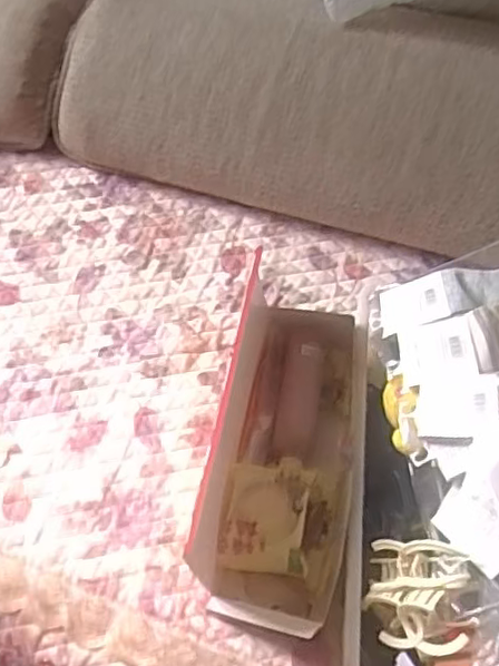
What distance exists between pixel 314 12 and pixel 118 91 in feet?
1.099

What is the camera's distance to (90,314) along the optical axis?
39.47 inches

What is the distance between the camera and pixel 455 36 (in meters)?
0.972

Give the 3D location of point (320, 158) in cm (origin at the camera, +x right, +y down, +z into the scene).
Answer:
(10.6, -26.1, 99.5)

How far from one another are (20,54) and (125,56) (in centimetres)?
19.9

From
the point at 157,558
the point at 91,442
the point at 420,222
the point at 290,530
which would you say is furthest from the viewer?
the point at 420,222

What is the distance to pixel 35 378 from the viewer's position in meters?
0.942

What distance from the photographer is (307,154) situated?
3.282 feet

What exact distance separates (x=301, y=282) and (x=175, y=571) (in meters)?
0.452

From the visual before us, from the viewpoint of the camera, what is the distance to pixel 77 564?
31.57 inches

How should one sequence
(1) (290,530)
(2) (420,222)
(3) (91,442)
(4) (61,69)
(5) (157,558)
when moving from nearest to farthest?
(1) (290,530) → (5) (157,558) → (3) (91,442) → (2) (420,222) → (4) (61,69)

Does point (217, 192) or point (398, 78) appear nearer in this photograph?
point (398, 78)

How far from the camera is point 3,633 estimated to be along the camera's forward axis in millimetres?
772

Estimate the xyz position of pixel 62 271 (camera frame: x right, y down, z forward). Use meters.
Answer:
(-0.294, -0.098, 1.052)

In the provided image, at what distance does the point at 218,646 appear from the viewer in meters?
0.745

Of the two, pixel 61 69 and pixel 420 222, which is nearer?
pixel 420 222

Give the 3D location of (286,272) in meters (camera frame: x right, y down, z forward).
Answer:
(0.058, -0.095, 1.035)

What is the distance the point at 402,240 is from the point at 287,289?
188mm

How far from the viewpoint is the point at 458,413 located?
73.0 centimetres

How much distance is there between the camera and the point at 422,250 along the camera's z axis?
1.008 m

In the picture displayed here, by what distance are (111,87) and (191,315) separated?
0.409 m

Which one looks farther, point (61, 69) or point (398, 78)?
point (61, 69)

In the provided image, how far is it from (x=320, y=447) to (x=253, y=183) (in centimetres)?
42.6
